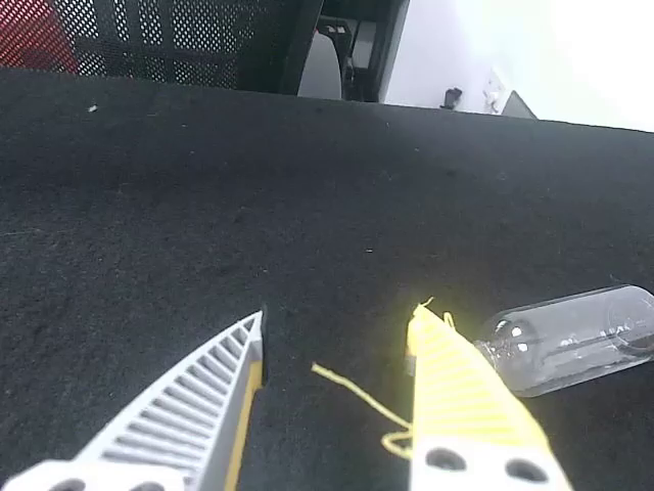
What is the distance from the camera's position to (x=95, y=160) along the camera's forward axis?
0.33 m

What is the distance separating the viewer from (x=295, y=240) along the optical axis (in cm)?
29.8

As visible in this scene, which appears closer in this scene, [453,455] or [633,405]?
[453,455]

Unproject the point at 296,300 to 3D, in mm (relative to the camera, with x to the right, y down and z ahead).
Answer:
(-10, 33, 264)

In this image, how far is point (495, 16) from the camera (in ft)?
4.95

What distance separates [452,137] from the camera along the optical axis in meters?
0.42

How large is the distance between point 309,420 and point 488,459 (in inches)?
5.83

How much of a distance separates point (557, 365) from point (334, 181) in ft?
0.62

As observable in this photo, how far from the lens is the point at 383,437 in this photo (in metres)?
0.21

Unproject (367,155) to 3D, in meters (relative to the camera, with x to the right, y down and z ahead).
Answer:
(0.044, -0.070, 0.381)

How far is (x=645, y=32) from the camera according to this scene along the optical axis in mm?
920

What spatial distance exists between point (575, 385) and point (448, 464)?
20.5 cm

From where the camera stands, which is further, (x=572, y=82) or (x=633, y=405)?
(x=572, y=82)

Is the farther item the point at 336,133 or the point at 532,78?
the point at 532,78

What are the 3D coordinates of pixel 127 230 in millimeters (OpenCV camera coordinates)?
(-115, -7, 287)

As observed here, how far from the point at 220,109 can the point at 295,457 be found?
0.30 metres

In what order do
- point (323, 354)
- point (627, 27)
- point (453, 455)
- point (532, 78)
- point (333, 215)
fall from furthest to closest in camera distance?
point (532, 78) → point (627, 27) → point (333, 215) → point (323, 354) → point (453, 455)

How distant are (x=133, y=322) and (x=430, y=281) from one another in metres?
0.17

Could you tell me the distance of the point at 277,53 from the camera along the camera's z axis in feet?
1.48

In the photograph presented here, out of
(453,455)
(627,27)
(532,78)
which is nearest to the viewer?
(453,455)

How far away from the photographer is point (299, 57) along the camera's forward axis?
0.45m

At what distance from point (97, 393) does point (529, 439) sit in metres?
0.19

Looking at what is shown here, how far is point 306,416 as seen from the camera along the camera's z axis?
0.21 m
